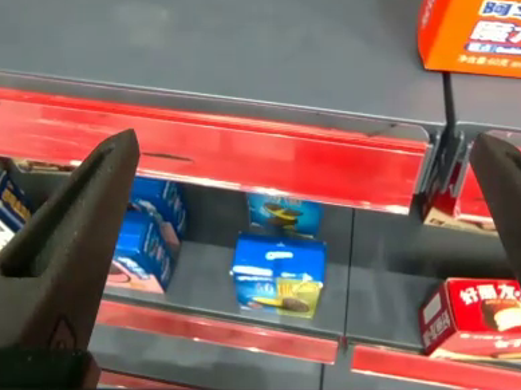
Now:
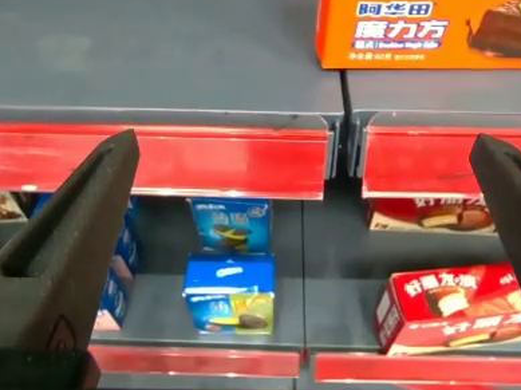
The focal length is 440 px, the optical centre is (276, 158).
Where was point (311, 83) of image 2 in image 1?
[408, 84]
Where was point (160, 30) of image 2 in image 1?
[243, 6]
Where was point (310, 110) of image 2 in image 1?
[409, 117]
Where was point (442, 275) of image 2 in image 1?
[502, 286]
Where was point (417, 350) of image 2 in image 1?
[461, 356]
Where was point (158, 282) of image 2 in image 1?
[205, 252]
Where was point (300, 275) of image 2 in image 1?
[346, 262]
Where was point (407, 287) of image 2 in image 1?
[463, 294]
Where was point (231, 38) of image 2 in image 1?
[320, 22]
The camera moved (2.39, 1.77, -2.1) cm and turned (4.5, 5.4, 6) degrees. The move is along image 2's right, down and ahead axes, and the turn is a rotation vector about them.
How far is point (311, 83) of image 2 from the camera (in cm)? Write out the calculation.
In image 1: (408, 84)
Lens distortion: small
Corrected for the turn = (408, 84) rotated by (-4.5, -5.4, -6) degrees = (356, 110)
Disparity in x = 356 − 311 = 45 px
Pixels from centre = 356 − 276 = 80 px
Depth = (focal length × move right − pixels from centre × move ahead) / disparity = (440 × 2.39 − 80 × (-2.1)) / 45 = (1051.6 − (-168)) / 45 = 1219.6 / 45 = 27.1 cm
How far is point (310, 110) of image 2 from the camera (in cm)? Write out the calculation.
In image 1: (409, 117)
Lens distortion: small
Corrected for the turn = (409, 117) rotated by (-4.5, -5.4, -6) degrees = (361, 141)
Disparity in x = 361 − 310 = 51 px
Pixels from centre = 361 − 276 = 85 px
Depth = (focal length × move right − pixels from centre × move ahead) / disparity = (440 × 2.39 − 85 × (-2.1)) / 51 = (1051.6 − (-178.5)) / 51 = 1230.1 / 51 = 24.1 cm
